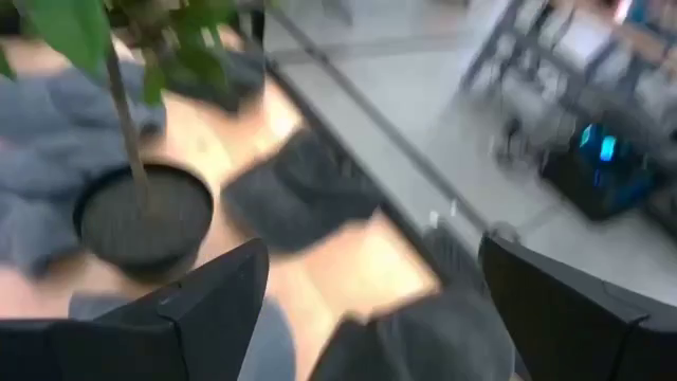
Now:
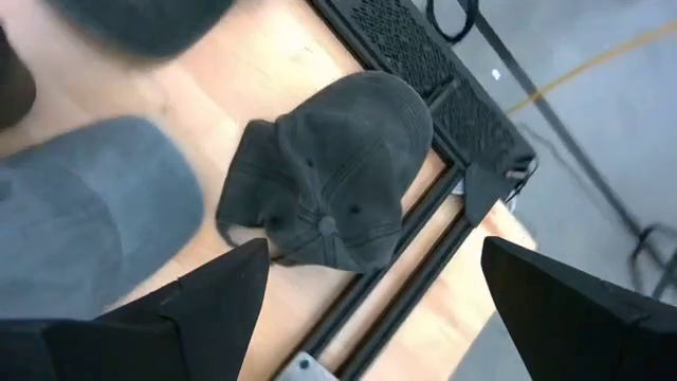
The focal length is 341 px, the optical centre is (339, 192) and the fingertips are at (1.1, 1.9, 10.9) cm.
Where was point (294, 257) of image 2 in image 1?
out of view
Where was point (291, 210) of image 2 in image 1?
out of view
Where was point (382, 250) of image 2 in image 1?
out of view
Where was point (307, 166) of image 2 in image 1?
[401, 358]
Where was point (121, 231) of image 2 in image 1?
out of view
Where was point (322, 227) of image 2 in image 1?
out of view
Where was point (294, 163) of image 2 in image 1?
[389, 352]
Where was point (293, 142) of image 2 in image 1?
[389, 334]
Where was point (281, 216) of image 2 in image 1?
out of view
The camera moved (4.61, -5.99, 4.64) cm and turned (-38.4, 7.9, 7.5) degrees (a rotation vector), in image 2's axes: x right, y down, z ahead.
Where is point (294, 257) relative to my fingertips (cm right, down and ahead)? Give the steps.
In image 1: out of view, so can't triangulate
Estimated depth ≈ 31.4 cm
Right of the camera = (x - centre x) × depth / focal length = (294 - 339) × 31.4 / 341 = -4.1 cm
Down from the camera = (y - centre y) × depth / focal length = (257 - 192) × 31.4 / 341 = 6.0 cm
Offset = (right, down, depth) - fingertips = (-4.1, 6.0, 31.4) - (1.1, 1.9, 10.9) = (-5.2, 4.1, 20.5) cm
Between the fingers? no
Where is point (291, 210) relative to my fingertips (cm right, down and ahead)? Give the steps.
In image 1: out of view, so can't triangulate
Estimated depth ≈ 30.4 cm
Right of the camera = (x - centre x) × depth / focal length = (291 - 339) × 30.4 / 341 = -4.3 cm
Down from the camera = (y - centre y) × depth / focal length = (210 - 192) × 30.4 / 341 = 1.6 cm
Offset = (right, down, depth) - fingertips = (-4.3, 1.6, 30.4) - (1.1, 1.9, 10.9) = (-5.4, -0.3, 19.5) cm
Between the fingers? no
